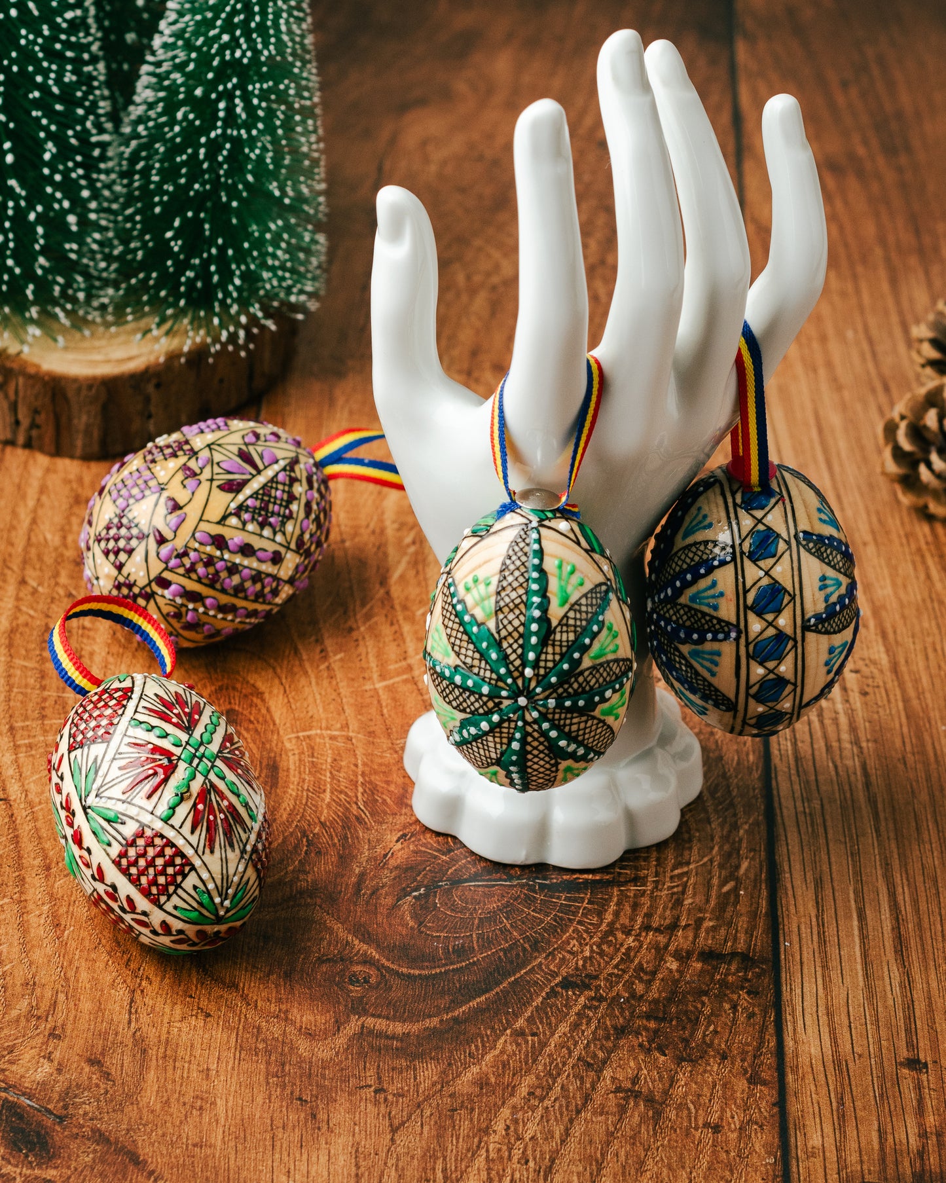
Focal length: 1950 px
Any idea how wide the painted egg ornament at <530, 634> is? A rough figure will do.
41 mm.
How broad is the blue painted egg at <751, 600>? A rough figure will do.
44 mm.
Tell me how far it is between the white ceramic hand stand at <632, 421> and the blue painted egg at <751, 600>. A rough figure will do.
45 mm.
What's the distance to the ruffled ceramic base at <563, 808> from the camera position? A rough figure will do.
448 mm.
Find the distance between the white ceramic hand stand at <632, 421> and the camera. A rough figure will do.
406 mm.
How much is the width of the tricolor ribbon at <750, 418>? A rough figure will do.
5 mm.
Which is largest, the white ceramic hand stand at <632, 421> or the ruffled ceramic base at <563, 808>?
The white ceramic hand stand.
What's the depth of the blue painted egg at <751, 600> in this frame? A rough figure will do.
410 mm.
